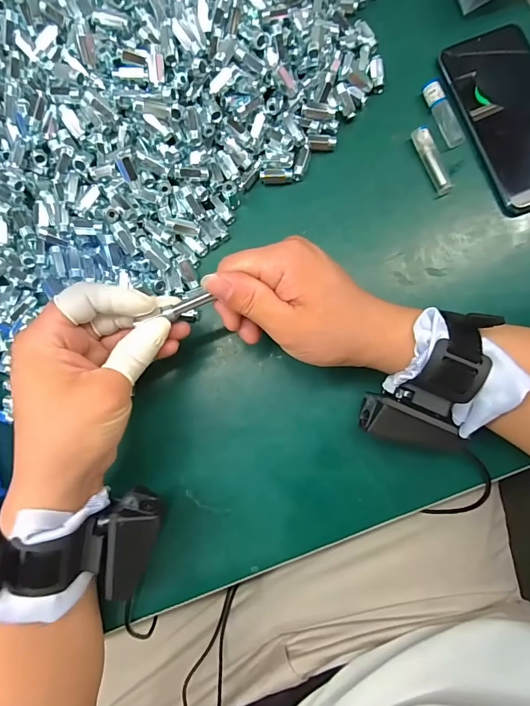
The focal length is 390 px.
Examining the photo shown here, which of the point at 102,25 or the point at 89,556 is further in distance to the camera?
the point at 102,25

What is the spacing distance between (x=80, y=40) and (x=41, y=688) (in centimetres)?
44.1

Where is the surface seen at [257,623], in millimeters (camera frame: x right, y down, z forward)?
(-9, 294, 439)

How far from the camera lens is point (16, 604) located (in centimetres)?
22.3

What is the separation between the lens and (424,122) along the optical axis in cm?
33.3

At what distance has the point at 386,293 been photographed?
313mm

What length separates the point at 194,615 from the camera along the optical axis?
1.464 ft

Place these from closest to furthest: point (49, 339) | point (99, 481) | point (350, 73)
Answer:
1. point (49, 339)
2. point (99, 481)
3. point (350, 73)

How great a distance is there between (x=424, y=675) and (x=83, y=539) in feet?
0.87

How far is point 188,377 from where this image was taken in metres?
0.33

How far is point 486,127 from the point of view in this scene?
1.088 ft

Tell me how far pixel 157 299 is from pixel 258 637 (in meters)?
0.39

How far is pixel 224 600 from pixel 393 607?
18.2cm

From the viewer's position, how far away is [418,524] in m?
0.43

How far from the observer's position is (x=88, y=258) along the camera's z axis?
0.31 m

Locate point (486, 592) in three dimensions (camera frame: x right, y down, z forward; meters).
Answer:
(0.219, 0.237, 0.406)

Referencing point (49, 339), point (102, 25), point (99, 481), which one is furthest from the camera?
point (102, 25)

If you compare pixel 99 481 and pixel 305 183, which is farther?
pixel 305 183

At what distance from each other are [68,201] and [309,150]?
20.3 centimetres

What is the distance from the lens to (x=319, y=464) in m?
0.31

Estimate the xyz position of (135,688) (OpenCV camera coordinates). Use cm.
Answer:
(-13.8, 35.8, 42.8)

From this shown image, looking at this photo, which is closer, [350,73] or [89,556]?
[89,556]

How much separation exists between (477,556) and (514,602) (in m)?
0.08
